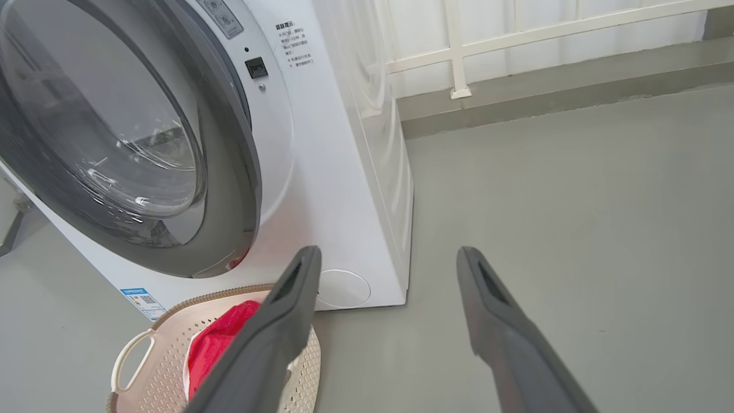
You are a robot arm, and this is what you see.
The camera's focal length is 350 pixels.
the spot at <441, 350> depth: 56.3 cm
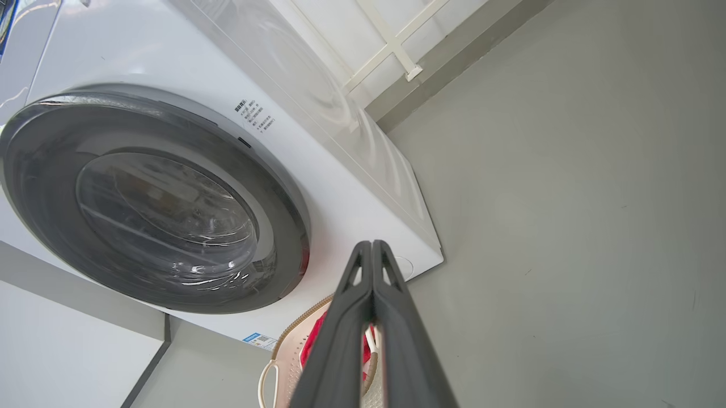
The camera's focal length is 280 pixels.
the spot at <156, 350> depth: 156.2 cm
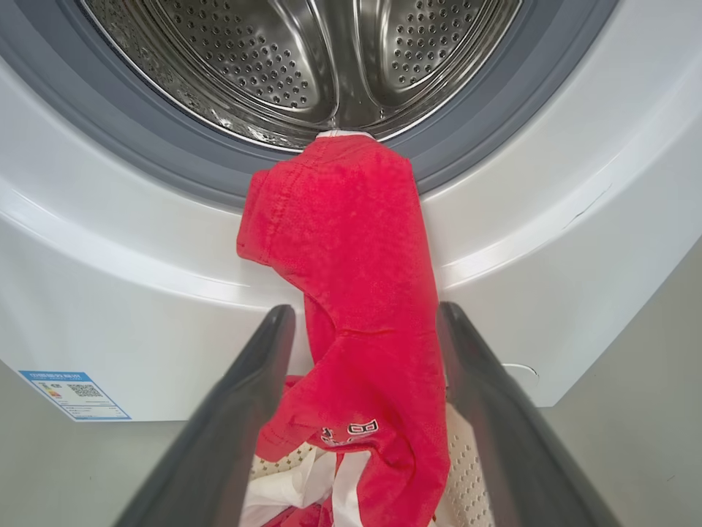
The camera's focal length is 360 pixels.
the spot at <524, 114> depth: 19.6 cm
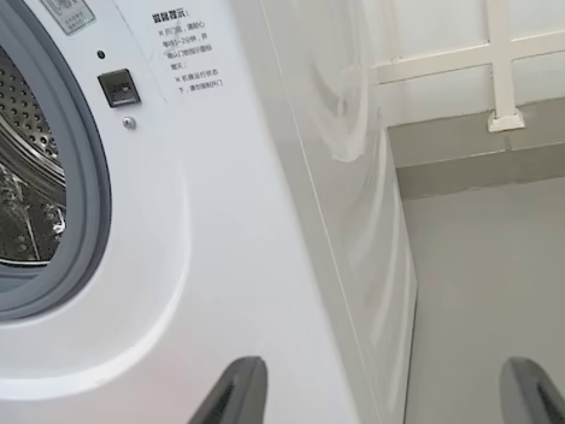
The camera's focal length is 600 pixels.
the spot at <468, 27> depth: 120.5 cm
